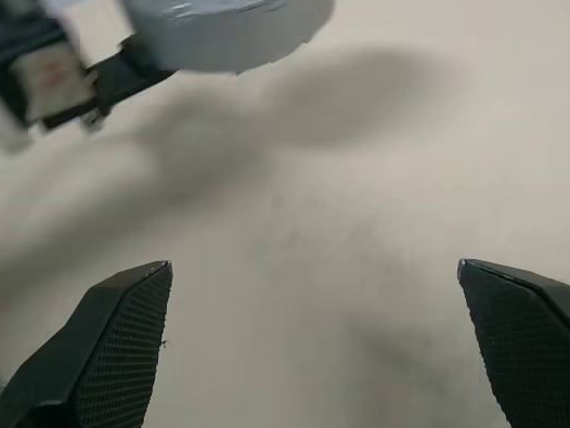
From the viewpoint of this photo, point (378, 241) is 18 centimeters away.
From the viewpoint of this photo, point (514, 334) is 8 centimeters away.
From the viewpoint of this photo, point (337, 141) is 22 centimeters away.
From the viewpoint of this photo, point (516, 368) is 8 centimeters away.
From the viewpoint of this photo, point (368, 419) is 13 centimeters away.
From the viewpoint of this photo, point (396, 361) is 14 centimeters away.
